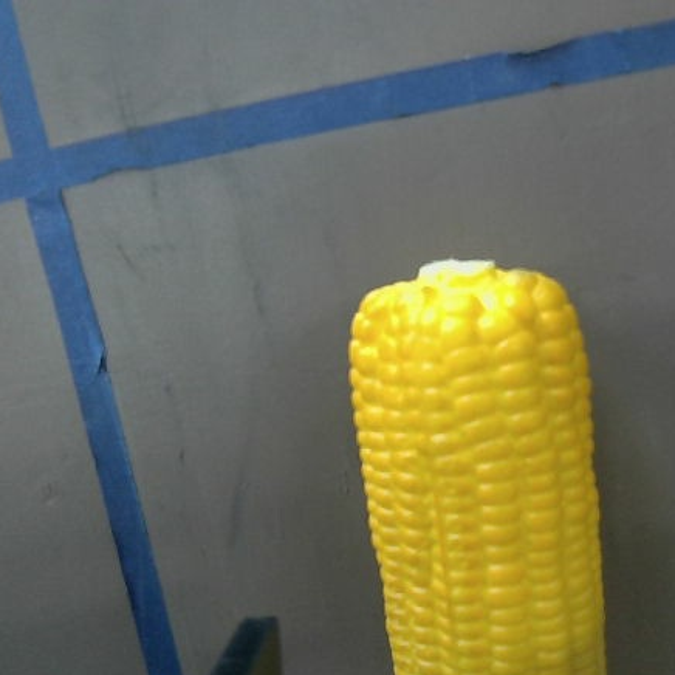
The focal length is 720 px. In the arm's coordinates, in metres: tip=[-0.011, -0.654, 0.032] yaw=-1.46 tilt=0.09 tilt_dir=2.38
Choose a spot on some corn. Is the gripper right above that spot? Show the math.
Corn: at (479, 511)
Spot straight below the gripper: (493, 631)
Offset right in the picture ≈ -0.003 m
Offset up in the picture ≈ 0.034 m
Picture right, in the arm's axes = (cos(yaw), sin(yaw)) = (cos(-1.46), sin(-1.46)) = (0.111, -0.994)
Picture up, in the arm's axes = (-sin(yaw), cos(yaw)) = (0.994, 0.111)
Move = offset right × picture right + offset up × picture up = -0.003 × (0.111, -0.994) + 0.034 × (0.994, 0.111) = (0.033, 0.007) m
Goal = tip + move = (-0.011, -0.654) + (0.033, 0.007) = (0.022, -0.647) m
Length of the move = √(0.033² + 0.007²) = 0.034 m
Lined up (within 0.02 m)? 0.034 ≥ 0.02, so no
